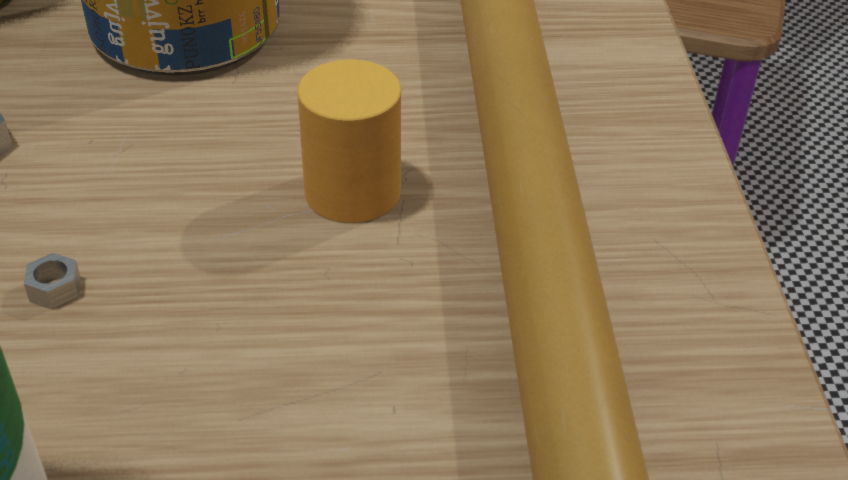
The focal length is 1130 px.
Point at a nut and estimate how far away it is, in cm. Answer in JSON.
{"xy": [49, 272], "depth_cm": 30.5}
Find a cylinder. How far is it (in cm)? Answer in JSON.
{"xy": [350, 139], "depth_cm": 30.5}
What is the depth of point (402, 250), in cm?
31.8
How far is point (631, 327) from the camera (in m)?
0.30
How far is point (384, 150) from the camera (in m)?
0.31
